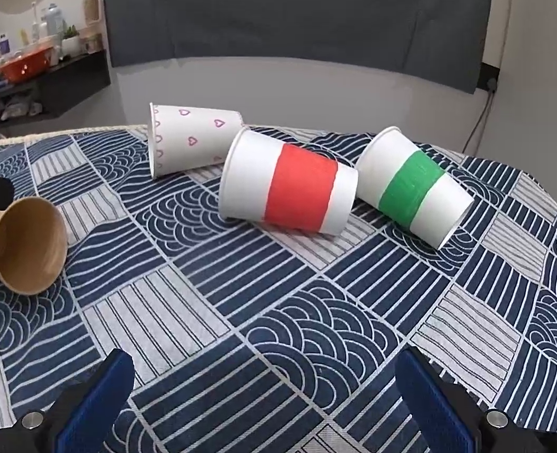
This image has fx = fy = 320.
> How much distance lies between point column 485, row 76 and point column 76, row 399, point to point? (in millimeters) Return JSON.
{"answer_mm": 1119}
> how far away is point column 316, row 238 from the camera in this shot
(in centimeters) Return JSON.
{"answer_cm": 25.1}
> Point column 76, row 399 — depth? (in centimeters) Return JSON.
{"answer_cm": 6.7}
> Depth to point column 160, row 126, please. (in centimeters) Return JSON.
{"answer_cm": 26.8}
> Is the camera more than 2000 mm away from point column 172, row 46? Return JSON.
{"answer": false}
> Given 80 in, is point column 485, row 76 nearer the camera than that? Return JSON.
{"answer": true}
